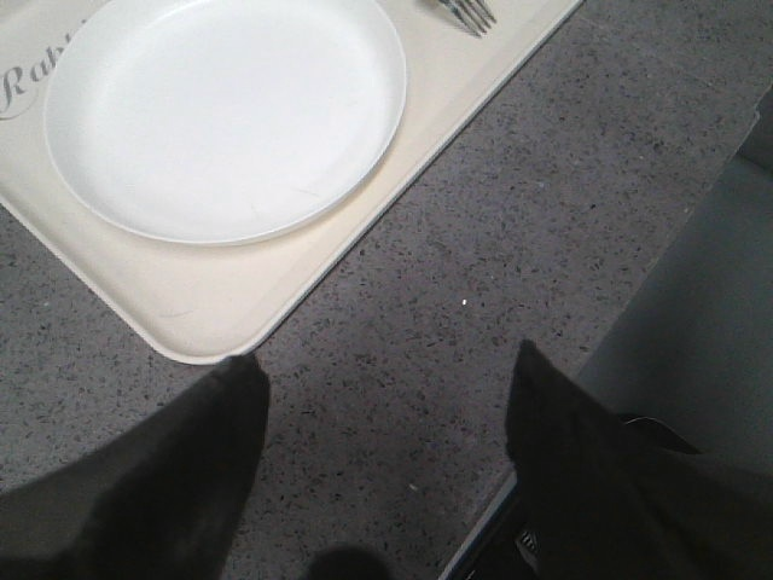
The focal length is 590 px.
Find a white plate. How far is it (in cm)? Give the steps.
Position in the image: (210, 121)
Edges: (45, 122), (397, 122)
Apparent size = 397 - 45 = 352 px
Actual size ≈ 17.7 cm
Distance from the camera = focal length * actual size / apparent size = 590 * 17.7 / 352 = 29.7 cm
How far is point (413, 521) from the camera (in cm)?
23.6
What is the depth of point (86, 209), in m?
0.30
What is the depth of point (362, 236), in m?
0.29
